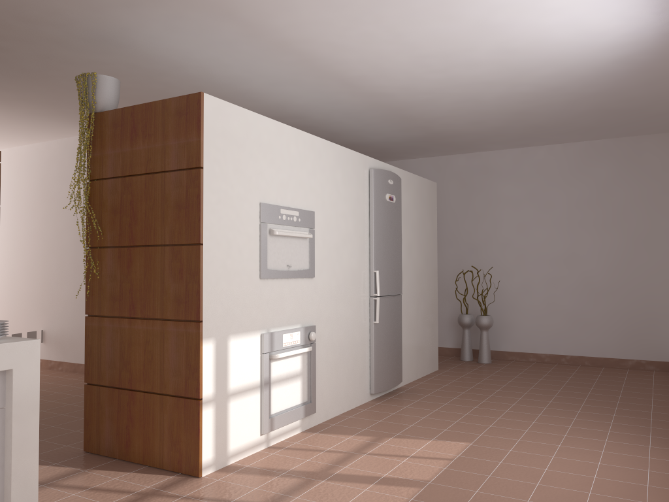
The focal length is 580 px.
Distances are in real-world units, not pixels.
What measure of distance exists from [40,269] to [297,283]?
3980 mm

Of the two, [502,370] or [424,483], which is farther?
[502,370]

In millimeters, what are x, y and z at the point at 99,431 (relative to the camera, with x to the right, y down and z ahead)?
(-1355, 1042, 3342)

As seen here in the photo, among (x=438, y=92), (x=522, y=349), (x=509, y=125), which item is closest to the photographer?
(x=438, y=92)

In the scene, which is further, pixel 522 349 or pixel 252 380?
pixel 522 349

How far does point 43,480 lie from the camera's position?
2949 mm

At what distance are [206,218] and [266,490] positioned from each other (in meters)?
1.39

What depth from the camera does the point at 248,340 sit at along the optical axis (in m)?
3.34

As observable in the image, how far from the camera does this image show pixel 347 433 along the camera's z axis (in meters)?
3.78

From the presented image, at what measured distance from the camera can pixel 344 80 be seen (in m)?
4.39

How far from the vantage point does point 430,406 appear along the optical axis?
177 inches

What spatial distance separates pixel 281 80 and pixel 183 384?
7.96ft

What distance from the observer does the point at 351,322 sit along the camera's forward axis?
4460mm

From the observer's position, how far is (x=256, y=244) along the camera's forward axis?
342cm

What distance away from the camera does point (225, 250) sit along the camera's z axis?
10.4ft

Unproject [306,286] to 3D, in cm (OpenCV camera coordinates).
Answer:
(-19, 24, 390)

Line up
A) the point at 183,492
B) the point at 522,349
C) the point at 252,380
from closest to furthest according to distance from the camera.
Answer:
the point at 183,492
the point at 252,380
the point at 522,349

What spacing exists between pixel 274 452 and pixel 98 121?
2200 mm

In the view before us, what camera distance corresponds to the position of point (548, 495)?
273 cm

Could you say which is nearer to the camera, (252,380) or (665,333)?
(252,380)

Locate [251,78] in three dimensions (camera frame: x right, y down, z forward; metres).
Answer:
(-0.62, -1.29, 4.34)

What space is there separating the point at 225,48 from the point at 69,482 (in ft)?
8.79

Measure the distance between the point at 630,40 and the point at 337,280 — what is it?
2479 millimetres
